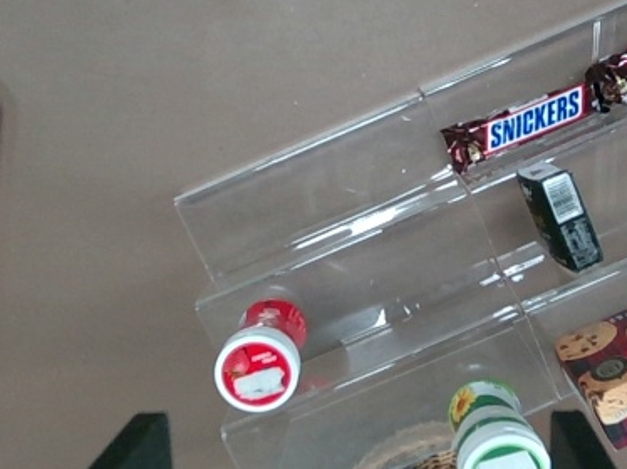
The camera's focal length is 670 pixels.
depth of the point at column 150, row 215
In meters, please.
0.60m

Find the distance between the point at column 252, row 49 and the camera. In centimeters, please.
57cm

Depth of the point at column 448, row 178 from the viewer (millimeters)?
566mm

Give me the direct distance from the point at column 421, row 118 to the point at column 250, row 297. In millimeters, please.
211mm

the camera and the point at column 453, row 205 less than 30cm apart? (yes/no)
no

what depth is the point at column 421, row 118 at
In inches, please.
22in

